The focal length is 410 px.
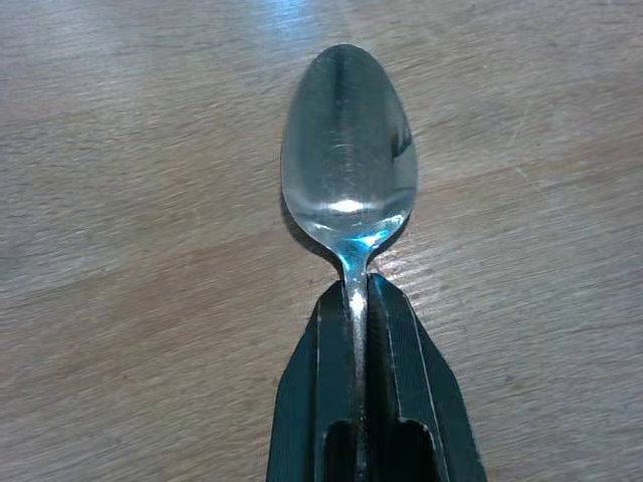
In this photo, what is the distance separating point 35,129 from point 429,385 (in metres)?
0.142

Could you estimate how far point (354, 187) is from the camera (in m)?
0.103

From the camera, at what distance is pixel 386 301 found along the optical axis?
0.090 m

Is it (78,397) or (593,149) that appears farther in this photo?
(593,149)

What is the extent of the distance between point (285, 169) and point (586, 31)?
12.0 cm

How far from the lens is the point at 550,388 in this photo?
3.68 inches

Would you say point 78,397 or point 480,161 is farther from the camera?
point 480,161

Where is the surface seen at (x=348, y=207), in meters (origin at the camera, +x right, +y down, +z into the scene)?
(0.006, -0.008, 0.101)

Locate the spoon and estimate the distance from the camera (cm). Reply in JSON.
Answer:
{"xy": [348, 151], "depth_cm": 10.6}

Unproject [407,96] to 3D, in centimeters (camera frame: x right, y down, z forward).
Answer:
(2.6, -4.6, 13.0)

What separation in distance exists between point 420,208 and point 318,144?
0.034m

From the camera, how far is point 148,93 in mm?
137

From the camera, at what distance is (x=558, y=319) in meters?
0.100

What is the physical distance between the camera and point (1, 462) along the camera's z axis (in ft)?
0.299

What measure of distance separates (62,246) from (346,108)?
0.088m

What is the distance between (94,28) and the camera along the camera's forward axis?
5.96 inches

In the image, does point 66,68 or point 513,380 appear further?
point 66,68

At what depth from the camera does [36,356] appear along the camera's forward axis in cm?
10.2
